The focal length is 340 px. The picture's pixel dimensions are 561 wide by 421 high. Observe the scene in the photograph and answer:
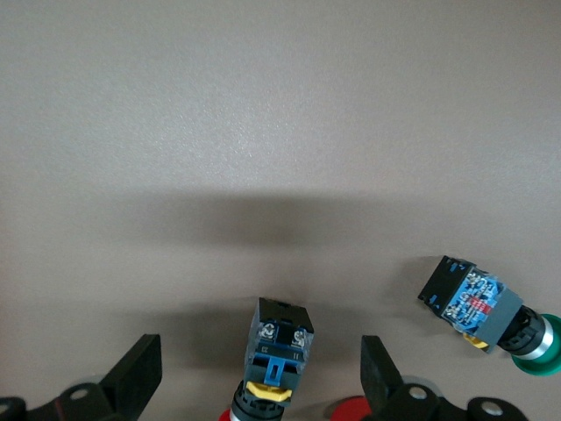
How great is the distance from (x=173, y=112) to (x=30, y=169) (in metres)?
0.08

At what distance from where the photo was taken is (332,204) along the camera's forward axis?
20.2 cm

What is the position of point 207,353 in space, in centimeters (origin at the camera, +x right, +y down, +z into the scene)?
(-4.6, 8.4, 20.6)

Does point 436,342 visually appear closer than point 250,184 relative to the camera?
No

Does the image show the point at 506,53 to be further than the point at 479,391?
No

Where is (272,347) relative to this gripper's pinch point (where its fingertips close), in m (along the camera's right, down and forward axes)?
(0.005, 0.004, 0.004)

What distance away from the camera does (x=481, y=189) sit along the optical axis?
0.689 ft

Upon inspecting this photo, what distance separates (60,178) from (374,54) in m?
0.19

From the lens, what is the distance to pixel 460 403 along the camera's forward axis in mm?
227

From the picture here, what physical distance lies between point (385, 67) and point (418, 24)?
3.1cm

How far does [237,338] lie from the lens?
20.7 centimetres

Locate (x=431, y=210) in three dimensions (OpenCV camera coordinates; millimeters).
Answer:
(91, -2, 209)

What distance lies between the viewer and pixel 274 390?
166mm

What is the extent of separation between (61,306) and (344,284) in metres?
0.17

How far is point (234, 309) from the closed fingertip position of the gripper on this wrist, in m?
0.04

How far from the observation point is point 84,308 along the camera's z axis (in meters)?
0.20

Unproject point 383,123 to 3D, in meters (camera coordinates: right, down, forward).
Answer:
(0.059, -0.054, 0.199)

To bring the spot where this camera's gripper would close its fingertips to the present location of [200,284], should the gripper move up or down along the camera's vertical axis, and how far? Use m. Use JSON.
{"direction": "up", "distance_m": 0.021}

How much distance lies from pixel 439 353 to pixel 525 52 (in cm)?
19.4

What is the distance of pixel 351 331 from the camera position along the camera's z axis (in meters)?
0.21

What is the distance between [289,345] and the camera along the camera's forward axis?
17.0cm

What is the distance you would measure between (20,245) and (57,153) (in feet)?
0.18

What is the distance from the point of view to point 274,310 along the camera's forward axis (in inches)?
7.43

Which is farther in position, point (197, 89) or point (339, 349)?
point (339, 349)

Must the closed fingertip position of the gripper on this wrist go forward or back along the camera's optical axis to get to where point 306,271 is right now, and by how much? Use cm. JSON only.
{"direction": "forward", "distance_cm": 4.1}
